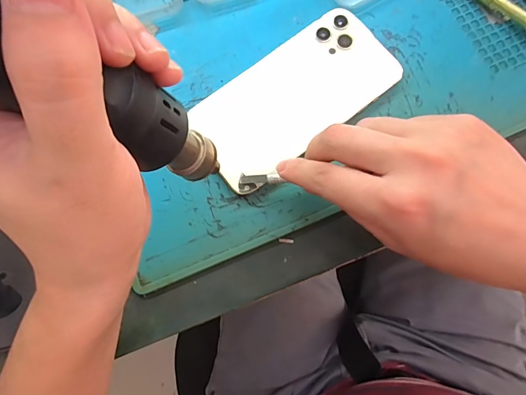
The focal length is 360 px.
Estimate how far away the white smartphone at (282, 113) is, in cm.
27.4
